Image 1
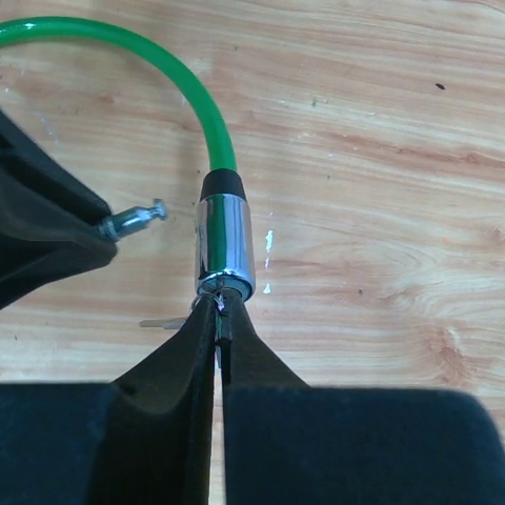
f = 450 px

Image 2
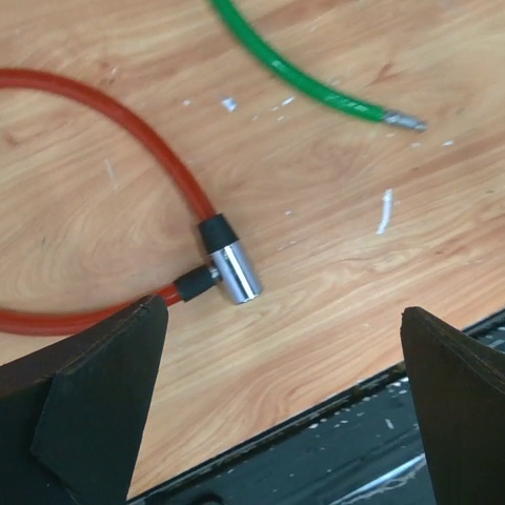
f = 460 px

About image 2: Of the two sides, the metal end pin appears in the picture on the right.
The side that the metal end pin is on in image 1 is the left.
